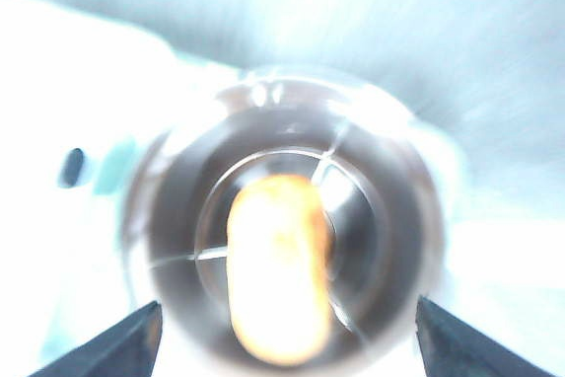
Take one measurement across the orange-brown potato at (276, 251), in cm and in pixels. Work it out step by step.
Real size ≈ 9.8 cm
Opposite edges: (273, 175), (282, 365)
Size in the image = √((282 − 273)² + (365 − 175)²) = 190 px
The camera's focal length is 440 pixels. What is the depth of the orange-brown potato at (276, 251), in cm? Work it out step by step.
Depth = focal length × real size / size in the image = 440 × 9.8 / 190 = 22.7 cm
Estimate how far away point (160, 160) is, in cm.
22.6
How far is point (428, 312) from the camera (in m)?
0.113
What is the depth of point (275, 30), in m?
0.374
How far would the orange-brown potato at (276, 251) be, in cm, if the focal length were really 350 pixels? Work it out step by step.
Depth = focal length × real size / size in the image = 350 × 9.8 / 190 = 18.1 cm
